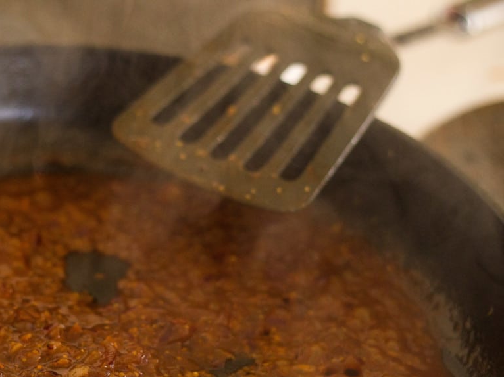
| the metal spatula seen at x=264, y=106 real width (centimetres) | 7.6 |
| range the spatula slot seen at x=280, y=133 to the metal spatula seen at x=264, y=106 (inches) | 0.5 |
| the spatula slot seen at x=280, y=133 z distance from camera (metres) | 0.447 |
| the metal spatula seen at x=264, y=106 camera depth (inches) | 17.8 |
